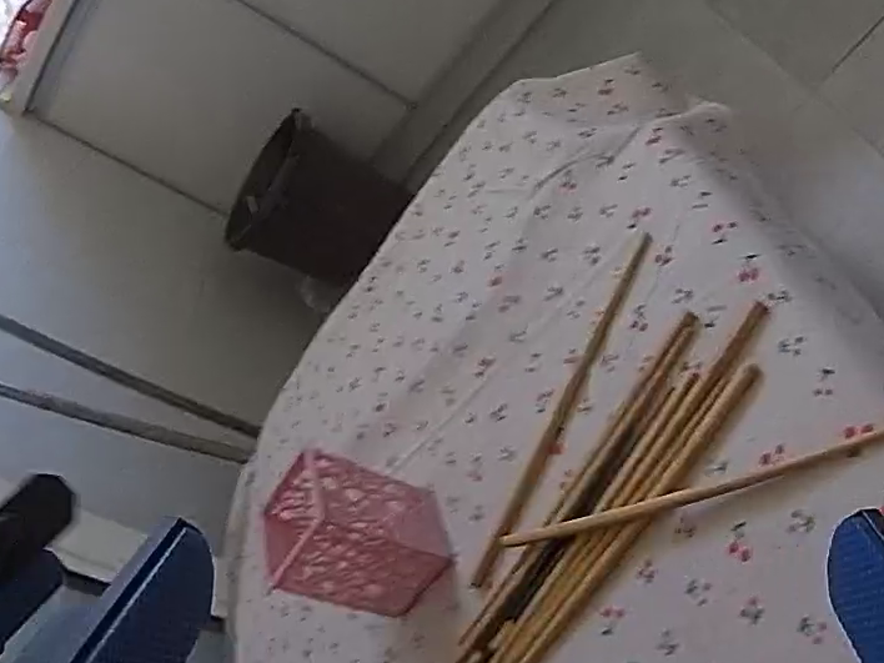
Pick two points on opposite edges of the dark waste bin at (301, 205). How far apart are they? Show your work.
Actual span ≈ 21.9 cm
Edges: (275, 263), (350, 154)
Span in pixels = √((350 - 275)² + (263 - 154)²) = 132 px
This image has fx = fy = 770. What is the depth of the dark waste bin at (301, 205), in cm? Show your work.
Depth = focal length · actual span / span in pixels = 770 · 21.9 / 132 = 127.8 cm
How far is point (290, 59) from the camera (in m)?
1.288
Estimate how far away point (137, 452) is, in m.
0.918
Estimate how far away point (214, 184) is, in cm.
141.0
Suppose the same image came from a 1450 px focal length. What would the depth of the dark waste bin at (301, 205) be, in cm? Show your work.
Depth = focal length · actual span / span in pixels = 1450 · 21.9 / 132 = 240.6 cm
